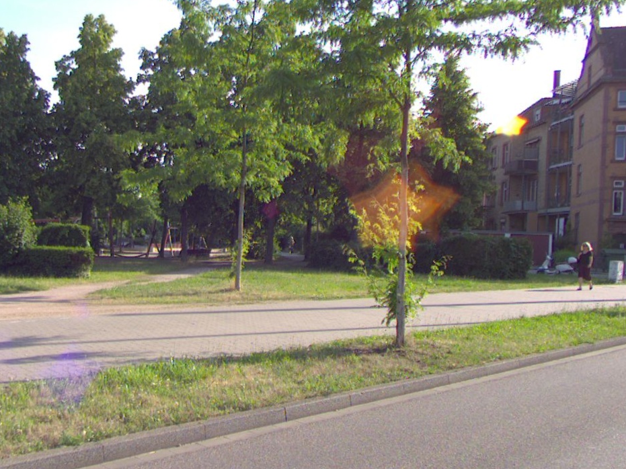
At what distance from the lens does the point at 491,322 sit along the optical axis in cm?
1317

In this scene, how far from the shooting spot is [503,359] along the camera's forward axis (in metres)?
9.67

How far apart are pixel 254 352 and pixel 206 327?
2250 millimetres

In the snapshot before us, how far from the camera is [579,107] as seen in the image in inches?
2368

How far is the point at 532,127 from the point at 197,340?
67146 millimetres

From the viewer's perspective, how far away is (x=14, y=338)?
826cm

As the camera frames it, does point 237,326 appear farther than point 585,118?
No

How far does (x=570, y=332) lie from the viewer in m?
13.1

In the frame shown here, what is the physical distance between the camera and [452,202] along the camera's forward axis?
37.7m

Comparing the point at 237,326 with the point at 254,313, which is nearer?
the point at 237,326

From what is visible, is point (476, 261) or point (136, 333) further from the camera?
point (476, 261)

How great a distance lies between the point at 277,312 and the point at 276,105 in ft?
18.9

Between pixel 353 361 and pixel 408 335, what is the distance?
5.09ft

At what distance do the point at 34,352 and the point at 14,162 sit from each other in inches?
914

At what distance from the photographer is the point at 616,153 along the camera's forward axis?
51413 mm

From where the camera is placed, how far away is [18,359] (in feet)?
23.0

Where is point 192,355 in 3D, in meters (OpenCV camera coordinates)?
(-1.43, 1.39, 7.81)

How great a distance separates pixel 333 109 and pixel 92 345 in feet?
15.1

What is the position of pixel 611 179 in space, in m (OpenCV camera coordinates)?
(19.98, -3.62, 51.48)

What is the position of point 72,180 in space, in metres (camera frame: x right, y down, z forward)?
(-11.34, -2.49, 30.22)

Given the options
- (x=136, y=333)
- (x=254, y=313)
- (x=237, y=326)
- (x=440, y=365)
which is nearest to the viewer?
(x=440, y=365)

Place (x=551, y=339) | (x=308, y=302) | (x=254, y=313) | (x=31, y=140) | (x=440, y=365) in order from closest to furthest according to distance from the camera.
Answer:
(x=440, y=365), (x=551, y=339), (x=254, y=313), (x=308, y=302), (x=31, y=140)

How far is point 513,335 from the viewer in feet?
39.6
